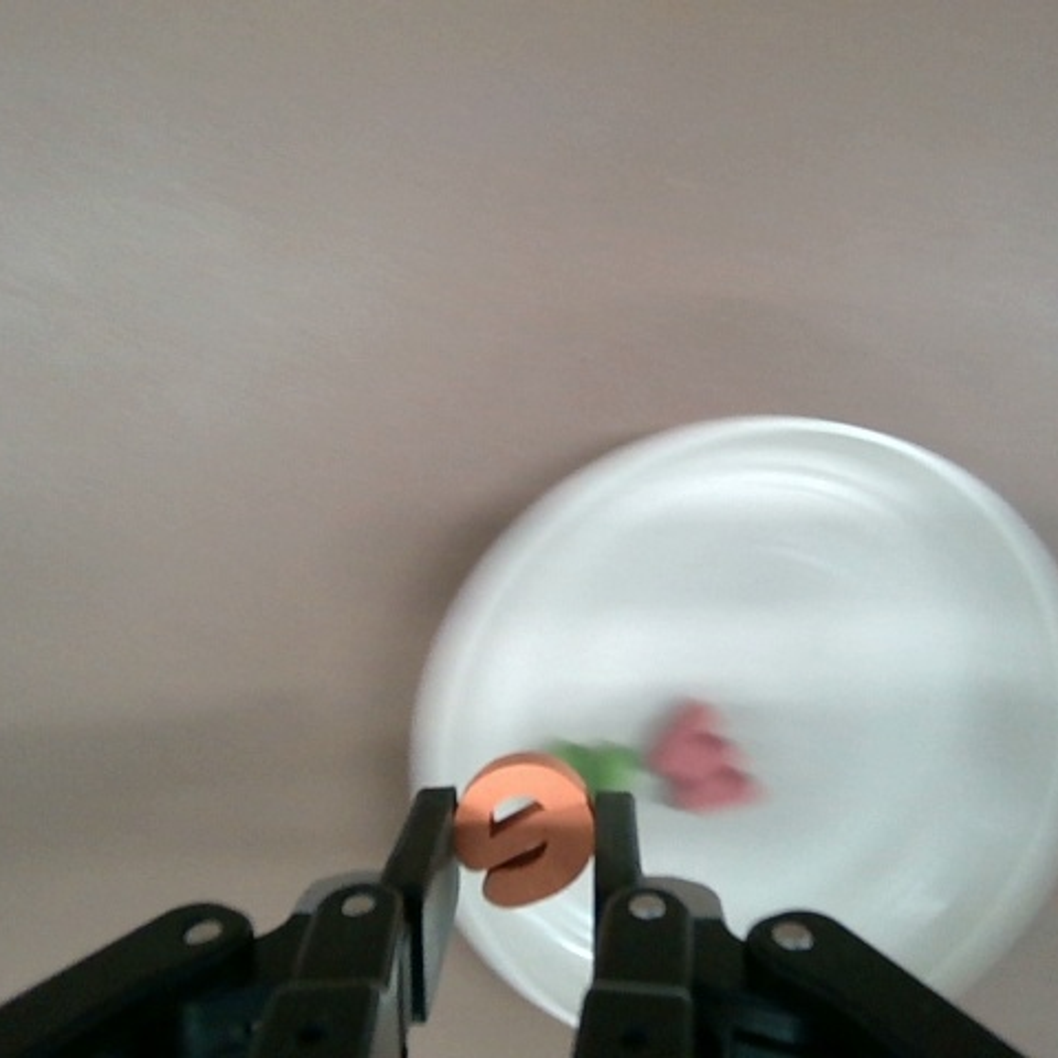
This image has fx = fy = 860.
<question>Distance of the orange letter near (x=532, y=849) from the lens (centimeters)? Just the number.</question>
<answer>15</answer>
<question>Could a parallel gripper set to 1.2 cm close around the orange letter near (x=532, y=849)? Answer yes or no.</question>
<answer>no</answer>
